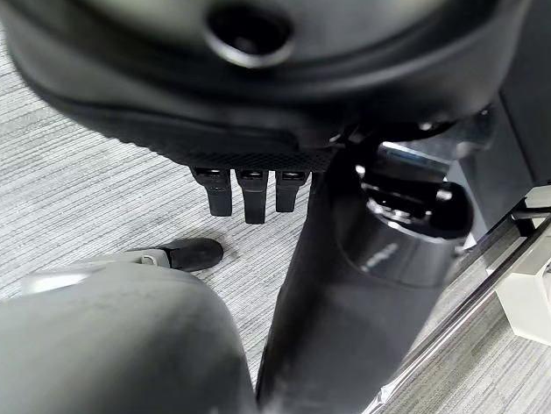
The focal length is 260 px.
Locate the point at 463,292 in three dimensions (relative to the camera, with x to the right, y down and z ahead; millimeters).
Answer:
(494, 224, 670)

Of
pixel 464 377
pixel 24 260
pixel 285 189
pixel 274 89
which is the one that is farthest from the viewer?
pixel 464 377

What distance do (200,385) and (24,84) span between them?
2.355ft

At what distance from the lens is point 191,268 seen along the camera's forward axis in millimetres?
536

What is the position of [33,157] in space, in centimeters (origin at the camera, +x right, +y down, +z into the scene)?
(-47.6, -9.7, 54.9)

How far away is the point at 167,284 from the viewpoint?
14.1cm

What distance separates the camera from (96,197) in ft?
1.887

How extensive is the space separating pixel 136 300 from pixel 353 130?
0.391 feet

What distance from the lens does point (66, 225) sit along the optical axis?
55.7 cm

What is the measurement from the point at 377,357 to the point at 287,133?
0.060 metres

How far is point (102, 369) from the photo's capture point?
0.090 metres

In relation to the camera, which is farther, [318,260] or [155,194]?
[155,194]

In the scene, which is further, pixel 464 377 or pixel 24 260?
pixel 464 377

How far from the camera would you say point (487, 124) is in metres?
0.059

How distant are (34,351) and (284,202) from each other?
0.141 m

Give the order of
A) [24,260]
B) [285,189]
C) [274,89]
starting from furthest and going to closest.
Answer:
[24,260] > [285,189] > [274,89]

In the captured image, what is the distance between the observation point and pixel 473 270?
0.687 meters

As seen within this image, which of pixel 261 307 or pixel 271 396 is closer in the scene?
pixel 271 396

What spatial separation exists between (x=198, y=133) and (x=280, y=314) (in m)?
0.058

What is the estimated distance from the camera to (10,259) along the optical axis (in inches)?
20.76

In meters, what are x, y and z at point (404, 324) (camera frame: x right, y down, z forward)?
(0.031, 0.028, 0.061)

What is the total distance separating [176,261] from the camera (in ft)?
1.666

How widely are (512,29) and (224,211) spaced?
15.8 cm
